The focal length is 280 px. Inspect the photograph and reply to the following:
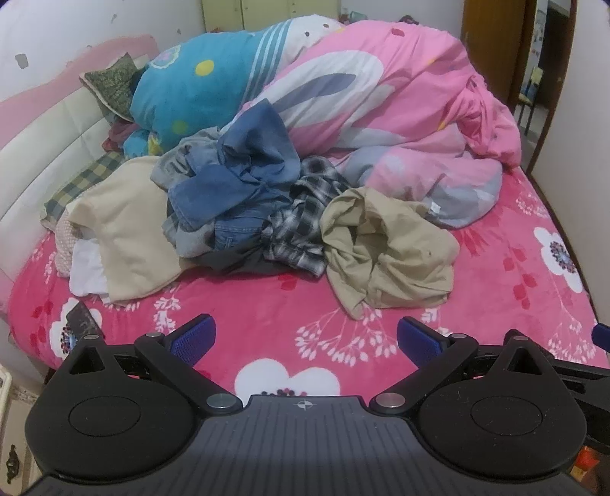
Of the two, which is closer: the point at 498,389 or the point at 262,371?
the point at 498,389

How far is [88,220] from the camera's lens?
0.631 meters

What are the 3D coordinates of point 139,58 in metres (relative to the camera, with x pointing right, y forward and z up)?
(-0.863, 1.038, 1.003)

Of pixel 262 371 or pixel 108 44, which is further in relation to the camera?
pixel 108 44

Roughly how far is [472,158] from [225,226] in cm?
85.2

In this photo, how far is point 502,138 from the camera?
81.5 centimetres

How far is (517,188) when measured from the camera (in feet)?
2.791

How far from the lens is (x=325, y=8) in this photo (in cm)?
153.7

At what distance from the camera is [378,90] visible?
25.39 inches

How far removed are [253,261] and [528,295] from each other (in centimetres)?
70.6

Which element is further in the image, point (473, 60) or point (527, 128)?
point (527, 128)

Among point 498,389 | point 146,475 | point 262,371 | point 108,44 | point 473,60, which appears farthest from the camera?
point 473,60

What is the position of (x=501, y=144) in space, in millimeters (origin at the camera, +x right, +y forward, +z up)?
(713, 818, 397)

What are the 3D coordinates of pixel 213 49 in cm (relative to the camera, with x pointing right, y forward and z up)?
(-26.9, 64.7, 59.0)

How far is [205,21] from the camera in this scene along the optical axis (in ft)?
5.381

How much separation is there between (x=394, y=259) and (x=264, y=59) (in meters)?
0.635

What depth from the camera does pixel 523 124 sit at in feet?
8.058

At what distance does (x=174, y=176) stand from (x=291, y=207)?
31.0 cm

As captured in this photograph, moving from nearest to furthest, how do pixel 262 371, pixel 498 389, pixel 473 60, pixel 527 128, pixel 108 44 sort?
1. pixel 498 389
2. pixel 262 371
3. pixel 108 44
4. pixel 473 60
5. pixel 527 128

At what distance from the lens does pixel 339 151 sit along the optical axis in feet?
2.505

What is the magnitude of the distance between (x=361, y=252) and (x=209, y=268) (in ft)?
1.186

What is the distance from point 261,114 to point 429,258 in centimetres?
49.0

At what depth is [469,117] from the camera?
2.582ft
